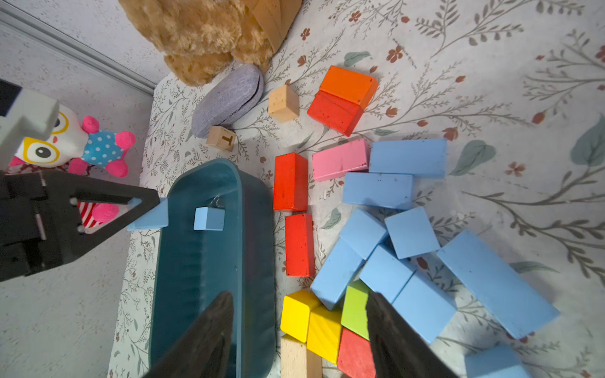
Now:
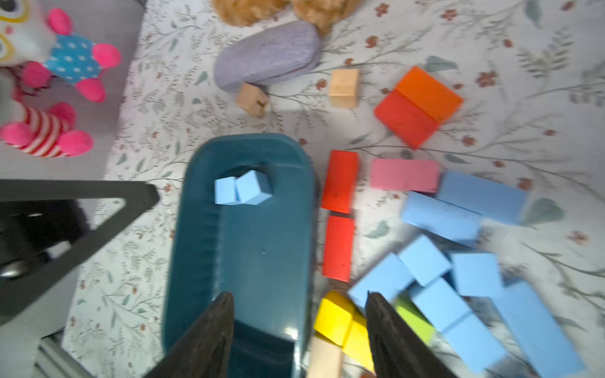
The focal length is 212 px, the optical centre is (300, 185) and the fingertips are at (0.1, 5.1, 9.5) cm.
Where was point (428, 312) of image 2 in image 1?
[374, 285]
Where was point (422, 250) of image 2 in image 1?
[359, 224]
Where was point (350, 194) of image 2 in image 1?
[302, 192]
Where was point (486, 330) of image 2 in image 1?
[436, 292]
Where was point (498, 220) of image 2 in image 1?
[430, 176]
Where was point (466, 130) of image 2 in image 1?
[387, 103]
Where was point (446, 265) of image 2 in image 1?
[382, 232]
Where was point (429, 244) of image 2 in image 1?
[364, 216]
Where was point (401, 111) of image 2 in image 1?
[327, 106]
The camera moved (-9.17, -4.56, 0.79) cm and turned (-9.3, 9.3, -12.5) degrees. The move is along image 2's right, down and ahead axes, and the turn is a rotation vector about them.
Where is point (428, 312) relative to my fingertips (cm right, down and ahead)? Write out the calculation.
Same point in image 1: (374, 285)
Lens distortion: small
Without the rotation = (374, 285) rotated by (9.3, -9.3, 12.5) degrees = (317, 252)
Disparity in x = 317 - 428 = -111 px
Pixels from centre = 317 - 300 = 17 px
Depth = (focal length * move right - pixels from centre * move ahead) / disparity = (212 * (-9.17) - 17 * 0.79) / (-111) = (-1944.04 - 13.43) / (-111) = -1957.47 / (-111) = 17.6 cm
Right of the camera ~ 10.7 cm
Down from the camera ~ 9.9 cm
Offset = (right, down, depth) - fingertips = (10.7, 9.9, 17.6) - (0.1, 5.1, 9.5) = (10.6, 4.8, 8.1) cm
If I closed now, would that point be between the fingertips? no
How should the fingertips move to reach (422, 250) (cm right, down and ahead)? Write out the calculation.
Same point in image 1: (359, 224)
Lens distortion: small
Without the rotation = (359, 224) rotated by (9.3, -9.3, 12.5) degrees = (317, 196)
Disparity in x = 317 - 422 = -105 px
Pixels from centre = 317 - 300 = 17 px
Depth = (focal length * move right - pixels from centre * move ahead) / disparity = (212 * (-9.17) - 17 * 0.79) / (-105) = (-1944.04 - 13.43) / (-105) = -1957.47 / (-105) = 18.6 cm
Right of the camera ~ 10.7 cm
Down from the camera ~ 5.3 cm
Offset = (right, down, depth) - fingertips = (10.7, 5.3, 18.6) - (0.1, 5.1, 9.5) = (10.6, 0.2, 9.1) cm
If I closed now, would that point be between the fingertips? no
